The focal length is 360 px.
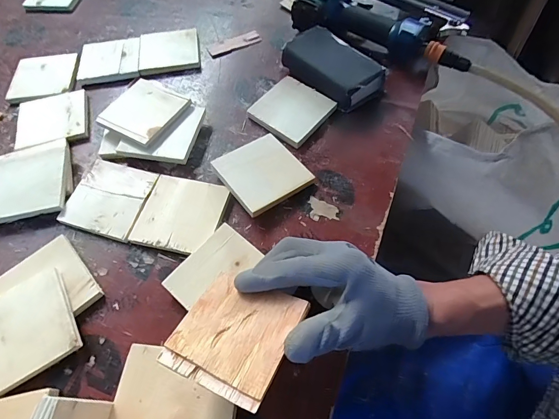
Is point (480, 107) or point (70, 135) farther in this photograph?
point (480, 107)

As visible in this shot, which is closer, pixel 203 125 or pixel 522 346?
pixel 522 346

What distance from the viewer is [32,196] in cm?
40.6

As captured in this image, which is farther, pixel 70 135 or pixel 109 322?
pixel 70 135

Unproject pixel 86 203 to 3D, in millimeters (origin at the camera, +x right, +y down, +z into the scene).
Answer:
(-222, -7, 412)

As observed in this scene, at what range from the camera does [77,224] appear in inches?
15.69

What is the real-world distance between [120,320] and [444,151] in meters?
0.436

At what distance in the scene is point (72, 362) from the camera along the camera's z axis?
33.4cm

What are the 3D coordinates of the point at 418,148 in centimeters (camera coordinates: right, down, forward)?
(17.9, -7.9, 46.6)

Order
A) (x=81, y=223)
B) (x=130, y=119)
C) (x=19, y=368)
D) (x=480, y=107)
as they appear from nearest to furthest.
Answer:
(x=19, y=368) → (x=81, y=223) → (x=130, y=119) → (x=480, y=107)

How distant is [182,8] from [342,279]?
55.8 cm

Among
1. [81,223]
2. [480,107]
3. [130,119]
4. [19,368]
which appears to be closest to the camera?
[19,368]

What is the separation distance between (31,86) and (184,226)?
1.126 feet

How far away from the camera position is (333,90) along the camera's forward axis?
1.536 ft

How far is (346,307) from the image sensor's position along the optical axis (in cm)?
28.1

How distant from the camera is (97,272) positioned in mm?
380

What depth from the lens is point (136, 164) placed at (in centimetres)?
45.4

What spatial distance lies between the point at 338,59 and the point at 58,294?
1.415 feet

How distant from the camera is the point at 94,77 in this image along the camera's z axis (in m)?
0.518

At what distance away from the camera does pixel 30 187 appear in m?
0.411

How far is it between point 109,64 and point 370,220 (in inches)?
17.29

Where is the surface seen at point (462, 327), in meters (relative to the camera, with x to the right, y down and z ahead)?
(0.162, 0.105, 0.321)

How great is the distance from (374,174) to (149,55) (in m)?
0.376
